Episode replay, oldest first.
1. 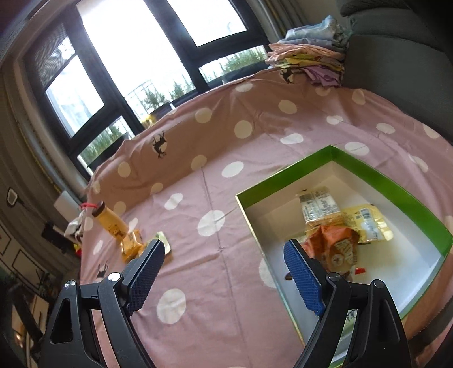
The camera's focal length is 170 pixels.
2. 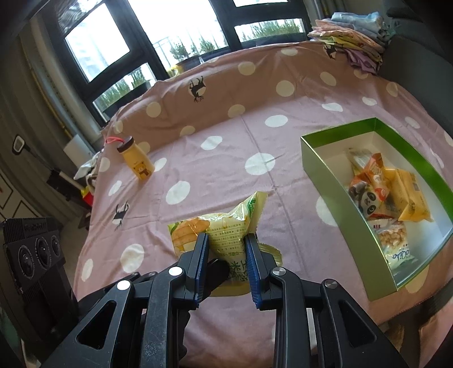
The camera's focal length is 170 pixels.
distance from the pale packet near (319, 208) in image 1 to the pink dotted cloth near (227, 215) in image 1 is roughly 0.193 meters
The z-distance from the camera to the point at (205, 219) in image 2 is 0.123 meters.
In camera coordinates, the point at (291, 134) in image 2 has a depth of 0.392 meters.
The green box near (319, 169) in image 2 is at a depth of 0.230 meters.
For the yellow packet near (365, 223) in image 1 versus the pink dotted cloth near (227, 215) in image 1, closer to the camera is the yellow packet.
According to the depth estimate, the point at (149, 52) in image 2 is 0.826 meters from the camera.
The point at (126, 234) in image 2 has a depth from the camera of 0.373 meters.
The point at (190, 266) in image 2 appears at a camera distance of 0.082 meters.
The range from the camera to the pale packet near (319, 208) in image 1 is 0.226 meters.
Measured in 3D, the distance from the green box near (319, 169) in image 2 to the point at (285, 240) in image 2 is 0.117 meters.
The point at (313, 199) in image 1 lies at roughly 0.252 meters from the camera.
